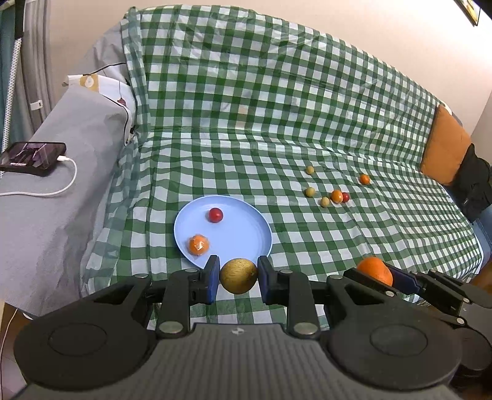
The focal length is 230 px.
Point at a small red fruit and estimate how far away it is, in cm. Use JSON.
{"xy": [216, 214], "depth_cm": 47.4}
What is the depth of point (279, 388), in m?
0.038
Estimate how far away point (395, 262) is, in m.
0.502
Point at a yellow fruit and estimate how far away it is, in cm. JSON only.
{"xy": [240, 272], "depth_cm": 12.7}
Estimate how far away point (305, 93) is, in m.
0.714
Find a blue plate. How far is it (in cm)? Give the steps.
Location: (243, 234)
Endpoints: (174, 233), (269, 227)
Apparent size = sqrt((269 - 174)^2 + (233 - 227)^2) = 95 px
Actual size: about 19.6 cm
Depth = focal length * actual size / apparent size = 230 * 19.6 / 95 = 47.5 cm
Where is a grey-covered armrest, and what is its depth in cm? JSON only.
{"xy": [45, 235], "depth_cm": 22.7}
